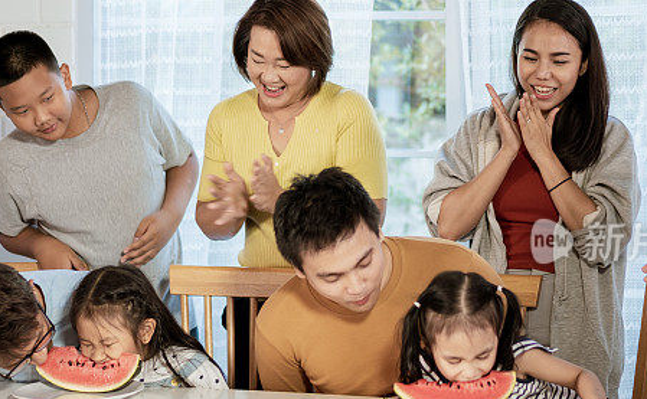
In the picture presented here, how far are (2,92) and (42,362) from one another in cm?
75

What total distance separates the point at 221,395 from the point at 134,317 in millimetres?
257

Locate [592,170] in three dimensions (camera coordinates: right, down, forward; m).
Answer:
(0.63, -0.07, 2.79)

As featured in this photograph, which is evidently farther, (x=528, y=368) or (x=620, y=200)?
(x=620, y=200)

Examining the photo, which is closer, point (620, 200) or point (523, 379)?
point (523, 379)

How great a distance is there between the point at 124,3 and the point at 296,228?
1803 millimetres

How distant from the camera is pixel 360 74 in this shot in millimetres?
3674

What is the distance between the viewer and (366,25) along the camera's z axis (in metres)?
3.65

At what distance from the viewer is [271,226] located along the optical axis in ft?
9.44

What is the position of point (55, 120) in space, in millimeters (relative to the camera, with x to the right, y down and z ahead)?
(-663, -196, 2905)

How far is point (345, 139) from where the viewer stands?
2.82m

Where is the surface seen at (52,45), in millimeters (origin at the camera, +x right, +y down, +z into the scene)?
(-863, -492, 3748)

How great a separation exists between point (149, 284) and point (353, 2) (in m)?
1.40

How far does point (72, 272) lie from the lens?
109 inches

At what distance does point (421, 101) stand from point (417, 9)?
0.96 ft

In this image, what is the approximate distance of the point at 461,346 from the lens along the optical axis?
2.19 metres

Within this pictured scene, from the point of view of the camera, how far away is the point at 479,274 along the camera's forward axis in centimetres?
235

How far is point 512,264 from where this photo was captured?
2.80 m

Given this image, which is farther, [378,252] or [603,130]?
[603,130]

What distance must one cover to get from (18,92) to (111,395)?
2.83 feet

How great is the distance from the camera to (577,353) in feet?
9.05
